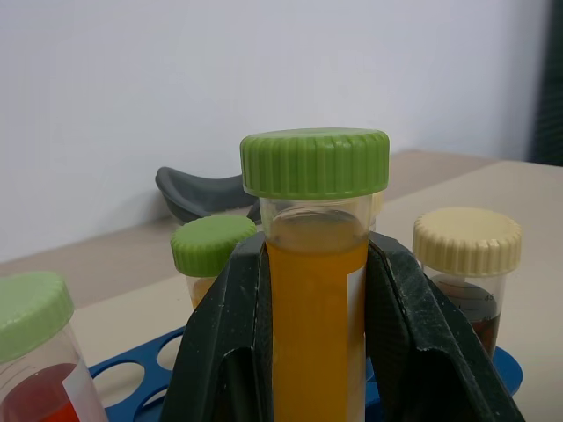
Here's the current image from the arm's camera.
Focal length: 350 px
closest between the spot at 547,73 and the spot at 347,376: The spot at 347,376
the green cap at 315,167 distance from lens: 7 centimetres
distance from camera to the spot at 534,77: 97 centimetres
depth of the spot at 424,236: 13 centimetres
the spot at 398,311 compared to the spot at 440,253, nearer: The spot at 398,311
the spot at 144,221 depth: 51 centimetres
